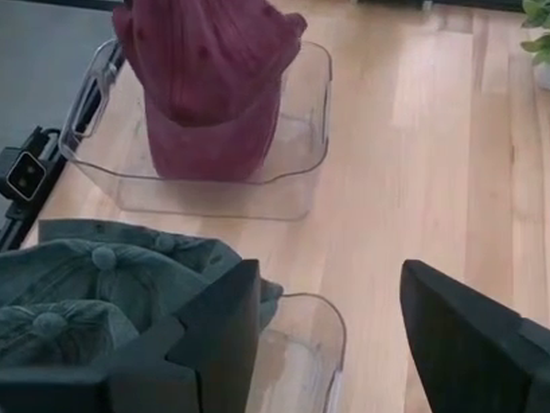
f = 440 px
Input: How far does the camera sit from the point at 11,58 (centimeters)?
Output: 188.1 centimetres
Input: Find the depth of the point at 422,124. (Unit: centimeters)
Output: 53.2 centimetres
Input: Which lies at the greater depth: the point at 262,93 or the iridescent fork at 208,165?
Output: This photo doesn't show any iridescent fork.
